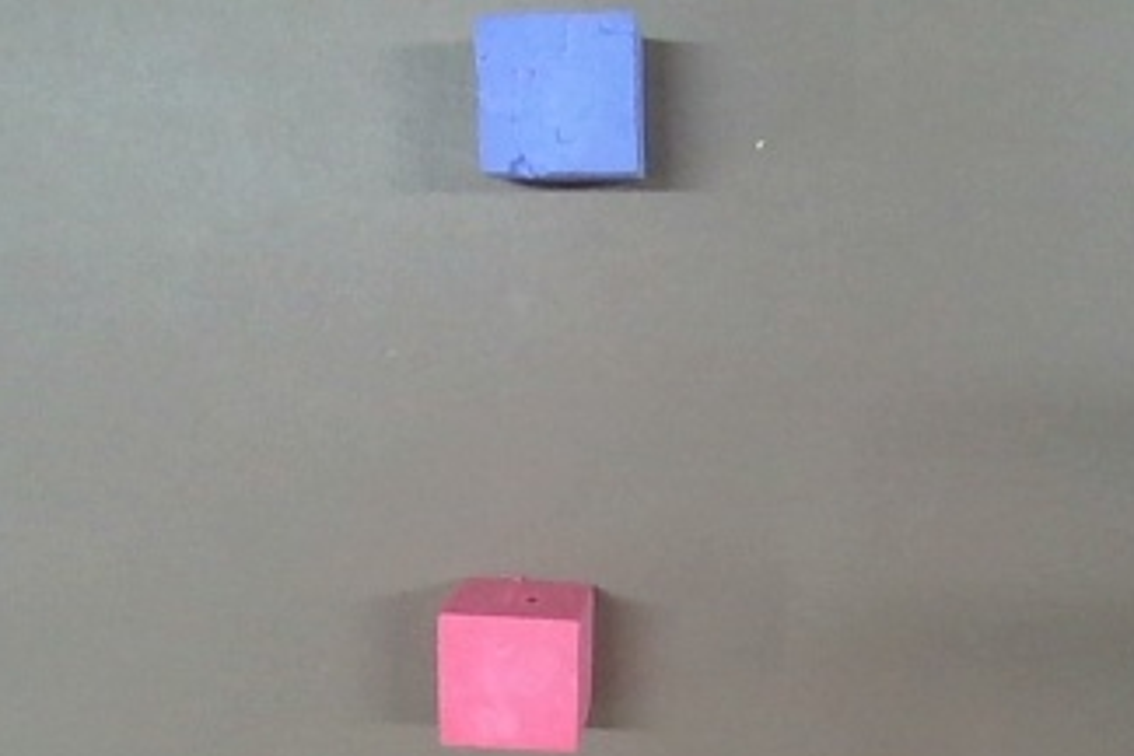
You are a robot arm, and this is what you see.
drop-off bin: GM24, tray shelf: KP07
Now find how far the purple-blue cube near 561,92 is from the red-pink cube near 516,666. Estimated: 0.231 metres.
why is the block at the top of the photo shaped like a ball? it isn't a ball, the block at the top is a blue cube.
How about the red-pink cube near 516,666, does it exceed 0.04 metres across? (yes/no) yes
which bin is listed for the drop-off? the drop-off bin is GM24.
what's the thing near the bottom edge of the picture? it's a pink cube.
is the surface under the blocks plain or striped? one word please plain
